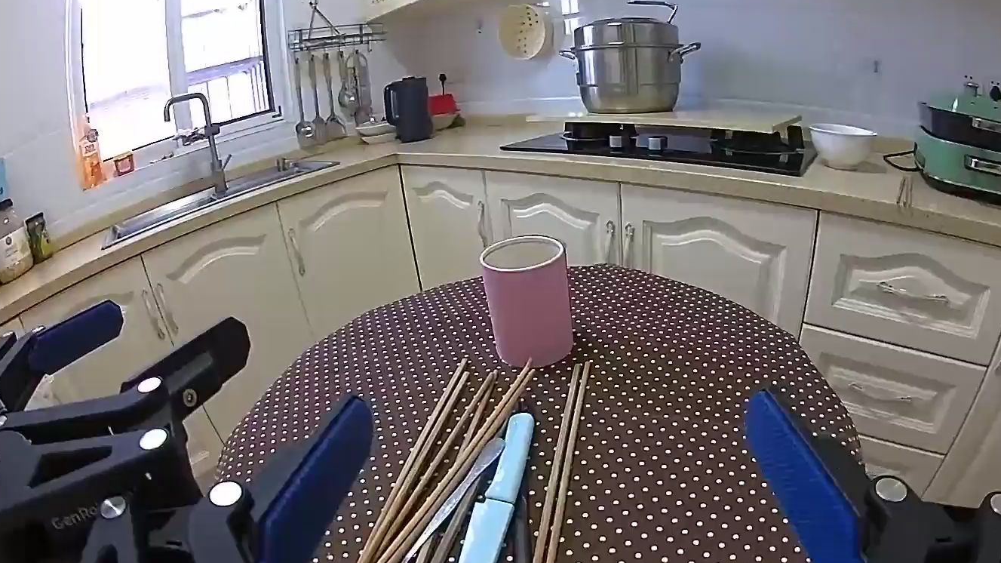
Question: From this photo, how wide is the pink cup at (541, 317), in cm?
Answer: 8.0 cm

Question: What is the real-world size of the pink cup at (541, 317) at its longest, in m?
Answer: 0.133 m

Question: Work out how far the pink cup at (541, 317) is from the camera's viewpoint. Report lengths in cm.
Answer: 44.1 cm

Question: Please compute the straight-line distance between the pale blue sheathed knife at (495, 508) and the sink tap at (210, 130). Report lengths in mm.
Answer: 1608 mm

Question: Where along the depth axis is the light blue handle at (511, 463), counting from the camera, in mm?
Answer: 321 mm

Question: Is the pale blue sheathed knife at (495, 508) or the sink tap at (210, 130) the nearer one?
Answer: the pale blue sheathed knife

